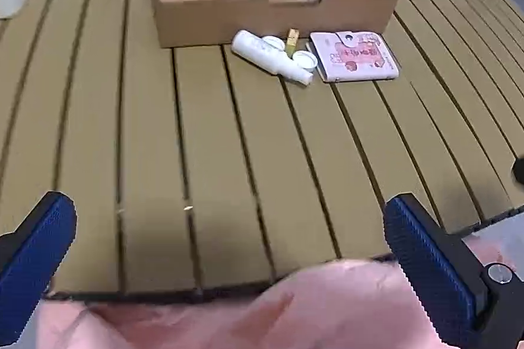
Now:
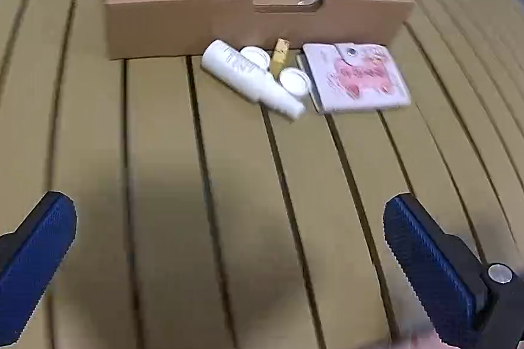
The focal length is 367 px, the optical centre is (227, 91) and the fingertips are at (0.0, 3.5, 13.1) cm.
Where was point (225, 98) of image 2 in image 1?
[251, 73]
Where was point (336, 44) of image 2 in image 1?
[336, 32]
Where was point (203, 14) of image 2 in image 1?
[231, 11]
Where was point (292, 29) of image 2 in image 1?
[300, 22]
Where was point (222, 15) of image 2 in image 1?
[246, 11]
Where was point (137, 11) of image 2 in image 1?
[181, 8]
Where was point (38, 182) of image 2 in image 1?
[110, 144]
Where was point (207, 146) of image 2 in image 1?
[240, 107]
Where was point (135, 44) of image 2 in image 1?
[180, 35]
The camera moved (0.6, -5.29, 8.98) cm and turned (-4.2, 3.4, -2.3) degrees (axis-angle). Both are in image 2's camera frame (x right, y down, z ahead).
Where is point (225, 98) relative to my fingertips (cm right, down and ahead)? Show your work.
In image 1: (251, 73)
Lens distortion: small
Corrected for the turn = (251, 73) rotated by (4.2, -3.4, 2.3) degrees = (231, 47)
Disparity in y = 47 − 98 = -51 px
Pixels from centre = 47 − 91 = -44 px
Depth = (focal length × move down − pixels from centre × move ahead) / disparity = (367 × (-5.29) − (-44) × 8.98) / (-51) = (-1941.43 − (-395.12)) / (-51) = -1546.31 / (-51) = 30.3 cm
Right of the camera = (x − centre x) × depth / focal length = (225 − 227) × 30.3 / 367 = -0.2 cm
Down from the camera = (y − centre y) × depth / focal length = (98 − 91) × 30.3 / 367 = 0.6 cm
From the fingertips = (right, down, depth) − fingertips = (-0.2, 0.6, 30.3) − (0.0, 3.5, 13.1) = (-0.2, -2.9, 17.2) cm
Between the fingers? no
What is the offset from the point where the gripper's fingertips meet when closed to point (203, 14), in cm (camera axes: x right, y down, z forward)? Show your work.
In image 1: (231, 11)
Lens distortion: small
Corrected for the turn = (231, 11) rotated by (4.2, -3.4, 2.3) degrees = (213, -18)
Disparity in y = -18 − 14 = -32 px
Pixels from centre = -18 − 91 = -109 px
Depth = (focal length × move down − pixels from centre × move ahead) / disparity = (367 × (-5.29) − (-109) × 8.98) / (-32) = (-1941.43 − (-978.82)) / (-32) = -962.61 / (-32) = 30.1 cm
Right of the camera = (x − centre x) × depth / focal length = (203 − 227) × 30.1 / 367 = -2.0 cm
Down from the camera = (y − centre y) × depth / focal length = (14 − 91) × 30.1 / 367 = -6.3 cm
From the fingertips = (right, down, depth) − fingertips = (-2.0, -6.3, 30.1) − (0.0, 3.5, 13.1) = (-2.0, -9.8, 17.0) cm
Between the fingers? no
